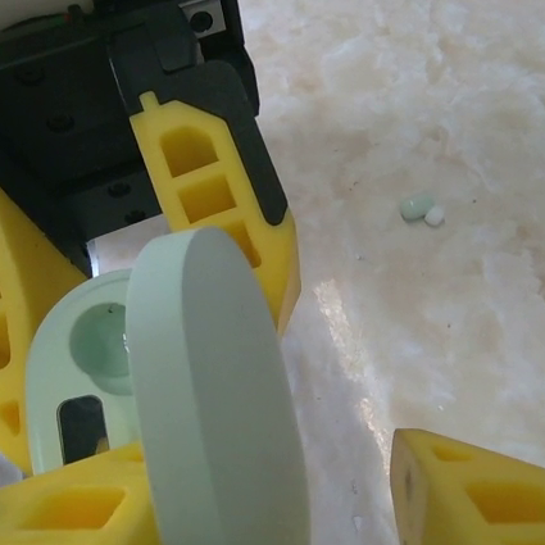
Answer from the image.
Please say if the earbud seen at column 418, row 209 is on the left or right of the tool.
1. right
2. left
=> 1
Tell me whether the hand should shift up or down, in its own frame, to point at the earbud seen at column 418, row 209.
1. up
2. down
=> 2
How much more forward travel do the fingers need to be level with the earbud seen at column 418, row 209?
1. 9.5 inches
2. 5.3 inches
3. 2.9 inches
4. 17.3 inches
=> 1
